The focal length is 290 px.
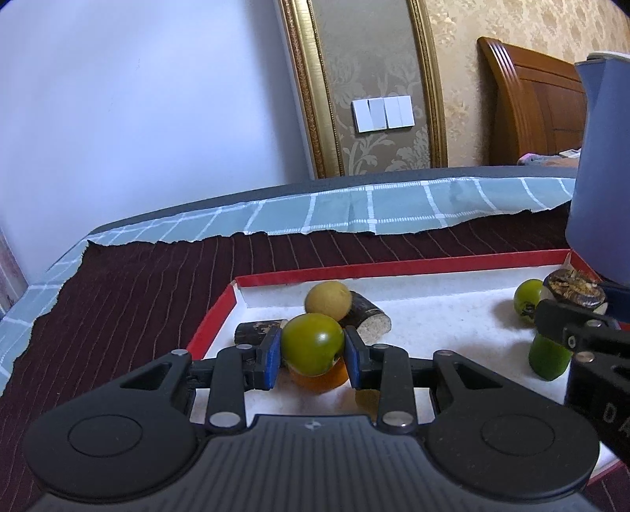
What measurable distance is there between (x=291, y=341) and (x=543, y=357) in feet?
0.519

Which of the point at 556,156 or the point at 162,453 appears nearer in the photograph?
the point at 162,453

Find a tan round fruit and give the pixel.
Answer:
(328, 300)

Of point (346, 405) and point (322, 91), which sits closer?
point (346, 405)

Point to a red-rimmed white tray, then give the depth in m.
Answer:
(393,267), 0.231 m

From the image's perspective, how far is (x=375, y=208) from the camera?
1.347 ft

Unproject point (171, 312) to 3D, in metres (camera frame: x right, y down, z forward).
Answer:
(-0.149, 0.053, 0.284)

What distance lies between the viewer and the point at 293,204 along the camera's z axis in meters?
0.471

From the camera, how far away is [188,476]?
40mm

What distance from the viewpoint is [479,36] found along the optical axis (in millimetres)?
656

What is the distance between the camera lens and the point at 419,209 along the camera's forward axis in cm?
38.8

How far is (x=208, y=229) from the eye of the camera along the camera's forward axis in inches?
18.36

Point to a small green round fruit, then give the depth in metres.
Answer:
(312,343), 0.134 metres

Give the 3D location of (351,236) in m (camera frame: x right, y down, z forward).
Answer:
(0.046, -0.029, 0.342)

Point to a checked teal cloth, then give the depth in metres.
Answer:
(354, 212), 0.409 metres

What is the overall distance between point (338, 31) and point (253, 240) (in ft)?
2.049

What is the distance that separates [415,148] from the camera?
0.780 m

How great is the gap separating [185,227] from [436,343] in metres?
0.457

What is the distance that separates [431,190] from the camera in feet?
1.382

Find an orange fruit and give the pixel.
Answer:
(319, 378)

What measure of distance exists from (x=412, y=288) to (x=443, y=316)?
1.42 inches
